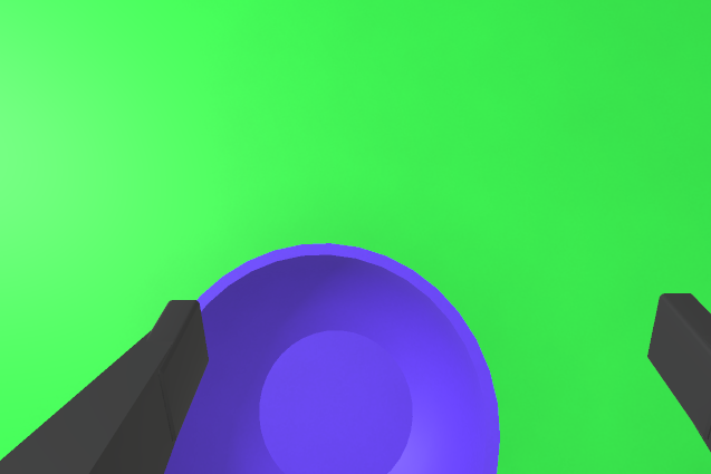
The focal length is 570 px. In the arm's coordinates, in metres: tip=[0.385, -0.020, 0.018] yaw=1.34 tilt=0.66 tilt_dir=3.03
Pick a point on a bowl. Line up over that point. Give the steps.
Bowl: pixel (336, 373)
Spot straight below the gripper: (427, 332)
Offset right in the image ~ -0.027 m
Offset up in the image ~ -0.011 m
Image right, in the arm's axes = (cos(yaw), sin(yaw)) = (cos(1.34), sin(1.34)) = (0.229, 0.973)
Image up, in the arm's axes = (-sin(yaw), cos(yaw)) = (-0.973, 0.229)
Move = offset right * image right + offset up * image up = -0.027 * (0.229, 0.973) + (-0.011) * (-0.973, 0.229) = (0.005, -0.029) m
Goal = tip + move = (0.385, -0.020) + (0.005, -0.029) = (0.390, -0.049) m
Length of the move = sqrt(0.005**2 + (-0.029)**2) = 0.029 m
Lined up before the move (within 0.02 m)? 0.029 >= 0.02, so no
